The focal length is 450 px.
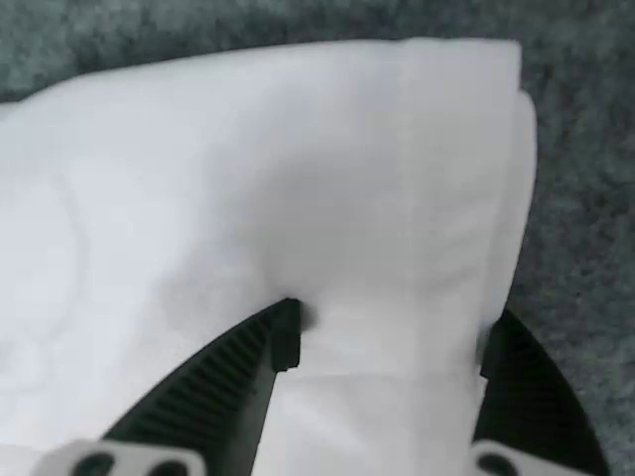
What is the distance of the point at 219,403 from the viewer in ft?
0.296

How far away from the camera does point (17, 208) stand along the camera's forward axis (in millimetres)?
111

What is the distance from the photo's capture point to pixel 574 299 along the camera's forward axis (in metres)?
0.113

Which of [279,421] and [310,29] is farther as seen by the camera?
[279,421]

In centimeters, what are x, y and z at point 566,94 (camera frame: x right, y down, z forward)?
(4.9, -2.9, 9.2)

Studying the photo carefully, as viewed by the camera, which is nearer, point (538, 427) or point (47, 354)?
point (538, 427)

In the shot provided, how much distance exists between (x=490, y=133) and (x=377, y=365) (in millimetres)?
66

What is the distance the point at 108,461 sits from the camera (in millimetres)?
72

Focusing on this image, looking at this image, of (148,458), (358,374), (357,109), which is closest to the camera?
(148,458)

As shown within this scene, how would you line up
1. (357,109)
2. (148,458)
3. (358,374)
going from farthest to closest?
(358,374) → (357,109) → (148,458)

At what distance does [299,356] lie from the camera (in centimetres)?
11.8

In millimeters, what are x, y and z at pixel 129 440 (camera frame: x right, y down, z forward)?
(-35, 36, 80)

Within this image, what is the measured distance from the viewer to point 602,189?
0.100 metres

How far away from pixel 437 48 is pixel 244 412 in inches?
3.26

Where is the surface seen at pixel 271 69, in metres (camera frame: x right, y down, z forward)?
(-0.012, -0.035, 0.093)

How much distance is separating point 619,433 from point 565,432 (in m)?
0.071

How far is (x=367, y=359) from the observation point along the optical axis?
12.1 cm

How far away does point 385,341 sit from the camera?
0.119m

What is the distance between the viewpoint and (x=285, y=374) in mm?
124

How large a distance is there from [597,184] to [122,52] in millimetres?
105

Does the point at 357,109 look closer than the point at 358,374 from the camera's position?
Yes

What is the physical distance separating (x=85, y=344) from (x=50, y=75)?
7.5 cm
